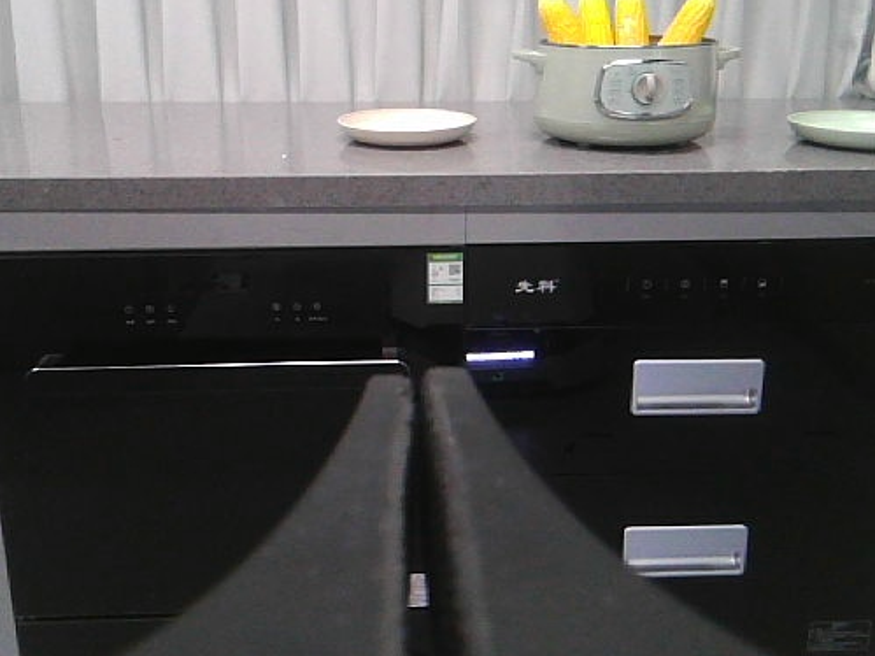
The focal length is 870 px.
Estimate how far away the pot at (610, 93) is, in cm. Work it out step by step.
Physical size: about 22.4 cm
Opposite edges: (537, 94), (716, 92)
Size in pixels = sqrt((716 - 537)^2 + (94 - 92)^2) = 179 px
Depth = focal length * physical size / size in pixels = 870 * 22.4 / 179 = 108.9 cm
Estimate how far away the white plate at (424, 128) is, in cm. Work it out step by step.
Physical size: about 17.0 cm
Opposite edges: (342, 128), (470, 128)
Size in pixels = 470 - 342 = 128 px
Depth = focal length * physical size / size in pixels = 870 * 17.0 / 128 = 115.5 cm
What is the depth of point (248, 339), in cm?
105.1
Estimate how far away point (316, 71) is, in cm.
158.4
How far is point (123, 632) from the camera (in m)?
1.150
